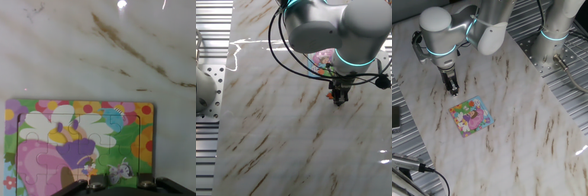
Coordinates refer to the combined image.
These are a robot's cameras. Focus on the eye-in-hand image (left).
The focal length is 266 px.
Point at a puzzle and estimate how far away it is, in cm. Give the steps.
Position in the image: (80, 150)
Endpoints: (4, 155), (151, 159)
Apparent span = sqrt((151 - 4)**2 + (159 - 155)**2) = 147 px
Physical span ~ 14.7 cm
Distance from the camera = focal length * physical span / apparent span = 266 * 14.7 / 147 = 26.6 cm
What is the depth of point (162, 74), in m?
0.269
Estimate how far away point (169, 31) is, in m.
0.269
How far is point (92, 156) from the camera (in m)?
0.266
